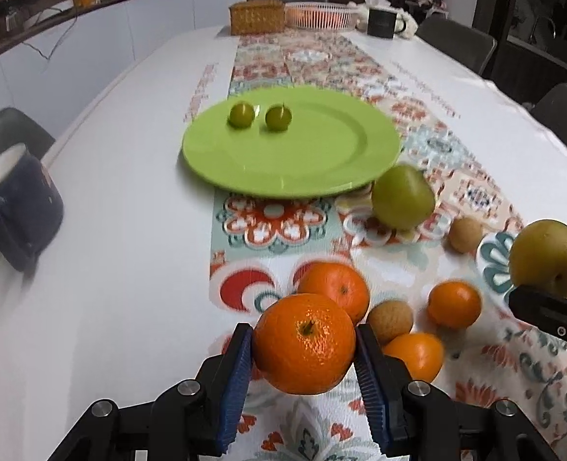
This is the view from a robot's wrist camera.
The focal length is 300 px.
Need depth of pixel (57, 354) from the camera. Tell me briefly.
About 157 millimeters.
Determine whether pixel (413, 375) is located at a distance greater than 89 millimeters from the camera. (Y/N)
Y
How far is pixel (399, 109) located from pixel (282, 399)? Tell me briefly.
Just about 380 millimeters.
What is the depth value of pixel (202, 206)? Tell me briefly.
Its depth is about 246 millimeters.
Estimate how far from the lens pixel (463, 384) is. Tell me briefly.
139 millimeters, roughly.
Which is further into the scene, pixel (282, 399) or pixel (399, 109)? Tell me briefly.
Pixel (399, 109).
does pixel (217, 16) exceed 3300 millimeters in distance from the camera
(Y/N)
N
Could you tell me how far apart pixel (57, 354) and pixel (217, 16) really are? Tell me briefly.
Approximately 1956 millimeters.
